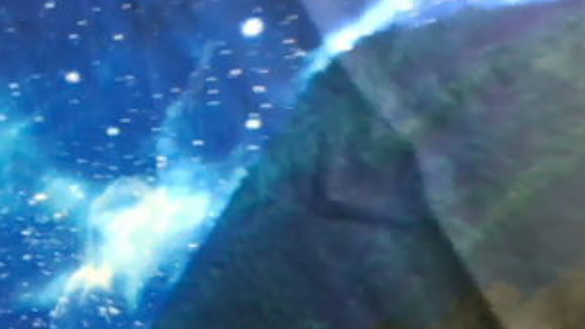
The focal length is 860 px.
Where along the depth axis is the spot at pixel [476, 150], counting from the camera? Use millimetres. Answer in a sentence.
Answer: The distance between the lens and the spot at pixel [476, 150] is 405 mm.
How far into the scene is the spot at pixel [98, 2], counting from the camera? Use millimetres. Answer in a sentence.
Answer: From where the picture was taken, the spot at pixel [98, 2] is about 380 mm away.
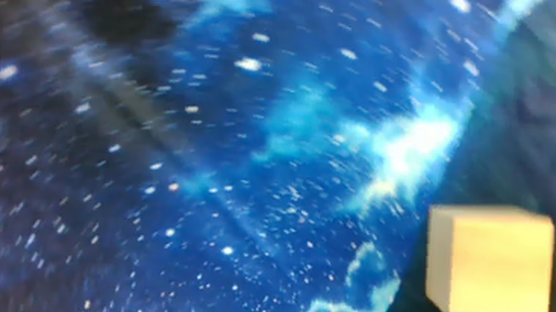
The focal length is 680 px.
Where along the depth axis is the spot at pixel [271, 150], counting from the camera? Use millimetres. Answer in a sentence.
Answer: The distance between the lens and the spot at pixel [271, 150] is 447 mm.
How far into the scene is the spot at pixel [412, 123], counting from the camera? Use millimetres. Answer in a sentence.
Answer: From where the picture was taken, the spot at pixel [412, 123] is about 448 mm away.
